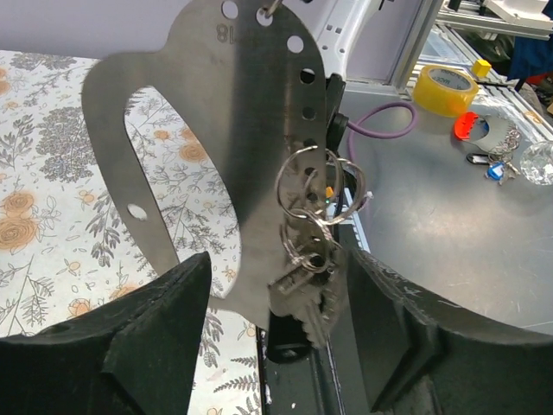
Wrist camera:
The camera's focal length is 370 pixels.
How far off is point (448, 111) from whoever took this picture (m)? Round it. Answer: 0.65m
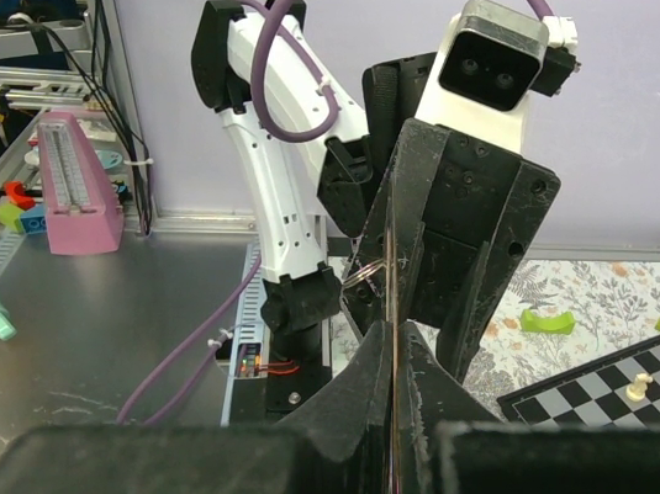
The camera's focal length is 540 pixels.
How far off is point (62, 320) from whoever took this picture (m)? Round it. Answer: 0.75m
